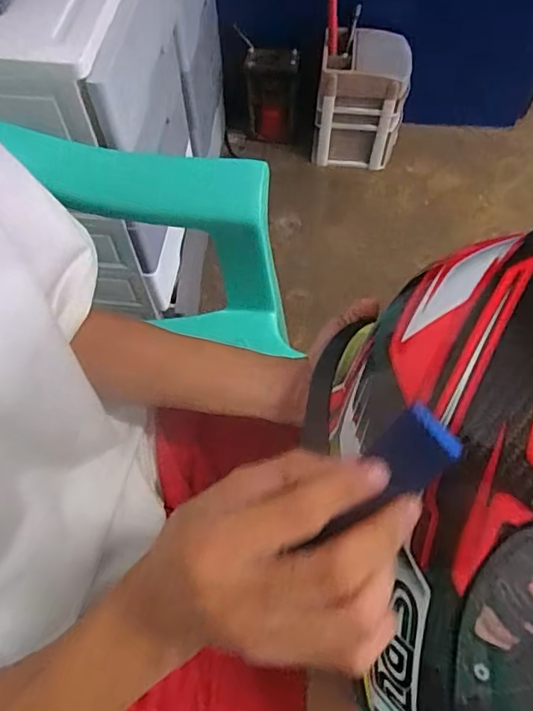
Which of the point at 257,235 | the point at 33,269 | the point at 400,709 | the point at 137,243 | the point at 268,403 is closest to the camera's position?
the point at 400,709

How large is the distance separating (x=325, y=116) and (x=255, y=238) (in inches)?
31.06

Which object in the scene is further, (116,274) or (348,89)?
(348,89)

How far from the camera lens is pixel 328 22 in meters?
1.148

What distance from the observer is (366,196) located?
4.354 ft

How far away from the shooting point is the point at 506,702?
10.48 inches

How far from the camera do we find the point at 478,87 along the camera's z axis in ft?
4.967

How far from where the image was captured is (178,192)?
56.5cm

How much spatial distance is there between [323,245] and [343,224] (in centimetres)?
8.1

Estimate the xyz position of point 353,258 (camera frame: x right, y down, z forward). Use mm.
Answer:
(204, -237, 1259)

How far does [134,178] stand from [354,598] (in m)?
0.471

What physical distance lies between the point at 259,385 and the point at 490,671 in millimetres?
218

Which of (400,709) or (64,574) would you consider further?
(64,574)

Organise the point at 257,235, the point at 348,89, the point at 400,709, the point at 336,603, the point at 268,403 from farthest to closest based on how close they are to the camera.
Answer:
the point at 348,89
the point at 257,235
the point at 268,403
the point at 400,709
the point at 336,603

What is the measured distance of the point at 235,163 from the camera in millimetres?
570

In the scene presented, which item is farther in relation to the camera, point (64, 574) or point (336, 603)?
point (64, 574)

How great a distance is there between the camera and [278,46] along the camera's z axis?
1197 mm

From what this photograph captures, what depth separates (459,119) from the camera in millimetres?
1578

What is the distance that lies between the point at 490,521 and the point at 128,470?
1.080 feet

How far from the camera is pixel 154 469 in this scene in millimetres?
505

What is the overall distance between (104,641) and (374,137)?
1314 mm

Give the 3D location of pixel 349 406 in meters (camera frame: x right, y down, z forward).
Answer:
(0.048, 0.028, 0.325)

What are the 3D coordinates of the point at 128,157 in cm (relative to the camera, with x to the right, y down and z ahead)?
(-15.3, -21.8, 55.6)
